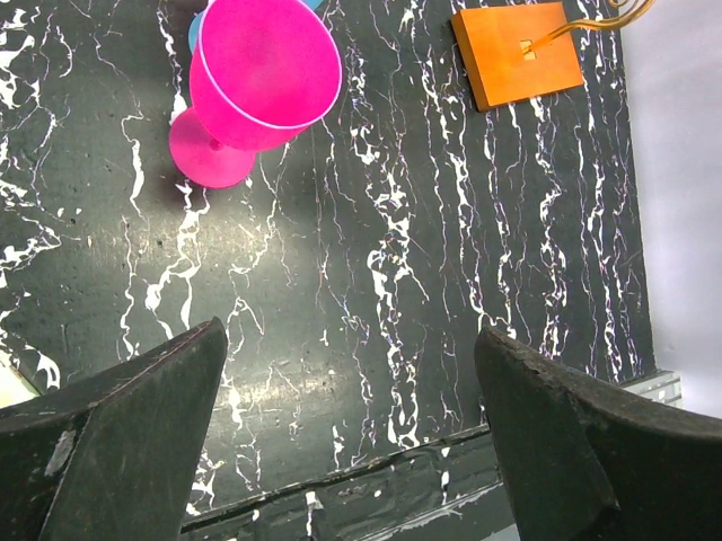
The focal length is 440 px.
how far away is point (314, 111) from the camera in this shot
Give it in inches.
approximately 11 inches
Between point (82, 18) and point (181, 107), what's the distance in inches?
approximately 4 inches
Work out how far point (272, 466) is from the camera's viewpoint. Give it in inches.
approximately 16 inches
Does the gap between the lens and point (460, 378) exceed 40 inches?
nope
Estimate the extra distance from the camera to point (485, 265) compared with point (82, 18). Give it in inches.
approximately 8 inches
